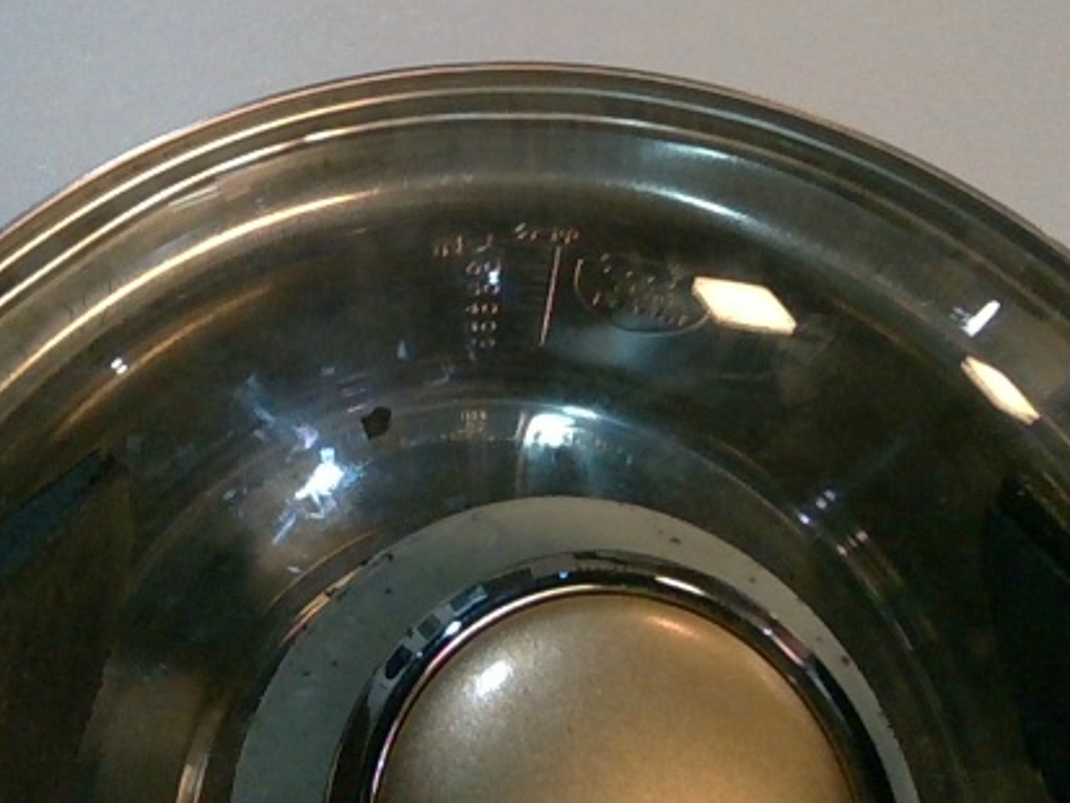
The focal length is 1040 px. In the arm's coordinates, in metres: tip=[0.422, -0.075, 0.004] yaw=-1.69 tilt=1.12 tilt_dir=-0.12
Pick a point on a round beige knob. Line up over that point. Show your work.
Round beige knob: at (620, 770)
Spot straight below the gripper: (461, 789)
Gap right in the image ≈ 0.003 m
Gap up in the image ≈ -0.026 m
Image right, in the arm's axes = (cos(yaw), sin(yaw)) = (cos(-1.69), sin(-1.69)) = (-0.119, -0.993)
Image up, in the arm's axes = (-sin(yaw), cos(yaw)) = (0.993, -0.119)
Move = gap right · image right + gap up · image up = 0.003 · (-0.119, -0.993) + (-0.026) · (0.993, -0.119) = (-0.026, 0.000) m
Goal = tip + move = (0.422, -0.075) + (-0.026, 0.000) = (0.396, -0.075) m
Length of the move = √((-0.026)² + 0.000²) = 0.026 m
Already lined up (within 0.02 m)? 0.026 ≥ 0.02, so no
